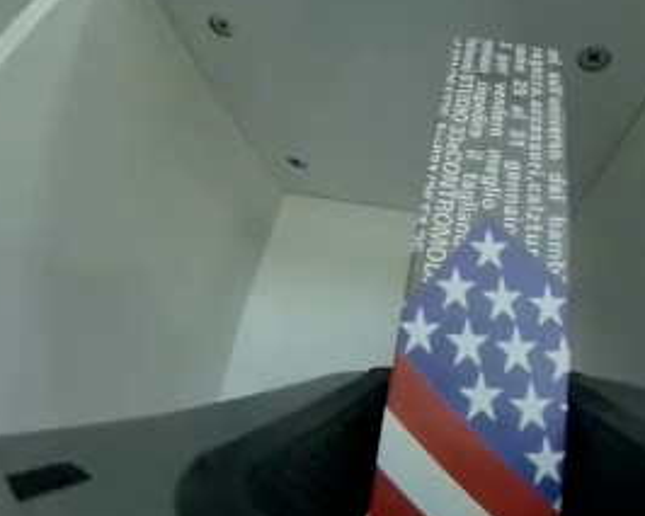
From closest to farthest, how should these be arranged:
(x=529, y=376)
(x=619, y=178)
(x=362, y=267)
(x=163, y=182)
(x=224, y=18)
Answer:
1. (x=529, y=376)
2. (x=619, y=178)
3. (x=224, y=18)
4. (x=163, y=182)
5. (x=362, y=267)

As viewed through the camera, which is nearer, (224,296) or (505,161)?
(505,161)

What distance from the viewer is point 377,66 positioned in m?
0.165

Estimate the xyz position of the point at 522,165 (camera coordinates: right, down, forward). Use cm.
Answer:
(5.1, -2.3, 8.3)

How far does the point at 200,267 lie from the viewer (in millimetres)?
269

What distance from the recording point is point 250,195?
30.6cm

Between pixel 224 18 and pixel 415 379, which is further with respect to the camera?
pixel 224 18

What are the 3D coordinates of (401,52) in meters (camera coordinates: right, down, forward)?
(0.031, -0.095, 0.150)

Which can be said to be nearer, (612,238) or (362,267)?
(612,238)

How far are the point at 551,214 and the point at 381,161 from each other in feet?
0.593

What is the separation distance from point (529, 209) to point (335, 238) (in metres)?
0.249

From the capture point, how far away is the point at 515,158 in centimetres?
8.4

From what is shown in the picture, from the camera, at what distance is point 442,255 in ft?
0.271

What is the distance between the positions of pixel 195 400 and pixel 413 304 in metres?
0.254

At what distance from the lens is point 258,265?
337mm

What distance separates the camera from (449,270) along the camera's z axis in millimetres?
81

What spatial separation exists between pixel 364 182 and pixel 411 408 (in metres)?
0.230

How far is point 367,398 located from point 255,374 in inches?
9.27

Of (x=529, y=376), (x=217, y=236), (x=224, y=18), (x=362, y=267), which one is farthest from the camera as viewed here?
(x=362, y=267)

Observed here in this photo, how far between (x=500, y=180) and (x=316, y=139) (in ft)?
0.601

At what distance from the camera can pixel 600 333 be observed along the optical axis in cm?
15.3

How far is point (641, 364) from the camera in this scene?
109mm

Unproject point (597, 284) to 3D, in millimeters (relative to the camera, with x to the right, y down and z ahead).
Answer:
(146, 21, 163)
